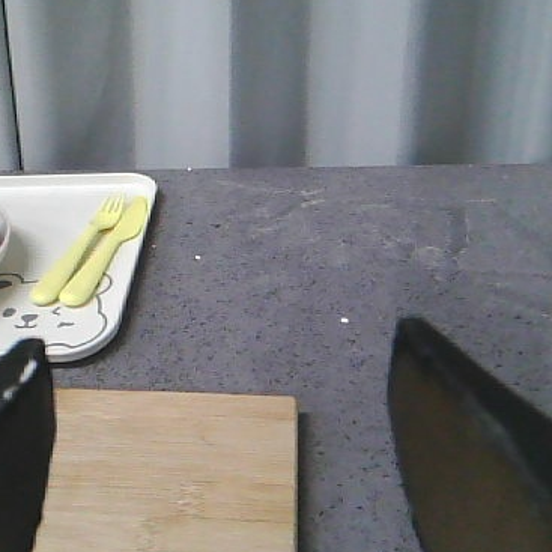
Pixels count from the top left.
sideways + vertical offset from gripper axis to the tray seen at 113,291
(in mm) 78 left and 196 down
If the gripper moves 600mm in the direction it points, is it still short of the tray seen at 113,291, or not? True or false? False
